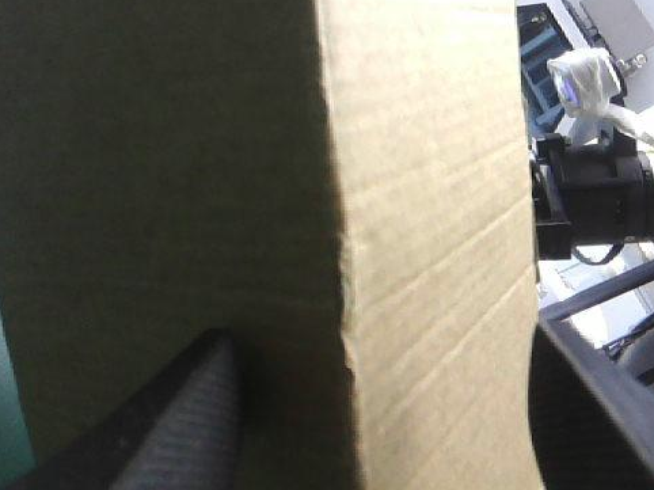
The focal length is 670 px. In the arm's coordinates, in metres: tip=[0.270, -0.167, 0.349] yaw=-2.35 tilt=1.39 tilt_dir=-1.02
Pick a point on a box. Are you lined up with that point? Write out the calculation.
Box: pixel (239, 118)
Going straight down, the gripper lands at: (388, 373)
Offset right in the image ≈ -0.047 m
Offset up in the image ≈ 0.019 m
Image right, in the arm's axes = (cos(yaw), sin(yaw)) = (cos(-2.35), sin(-2.35)) = (-0.703, -0.711)
Image up, in the arm's axes = (-sin(yaw), cos(yaw)) = (0.711, -0.703)
Move = offset right × image right + offset up × image up = -0.047 × (-0.703, -0.711) + 0.019 × (0.711, -0.703) = (0.047, 0.020) m
Goal = tip + move = (0.270, -0.167) + (0.047, 0.020) = (0.317, -0.147) m
Distance to move = √(0.047² + 0.020²) = 0.051 m
Lined up (within 0.02 m)? 0.051 ≥ 0.02, so no
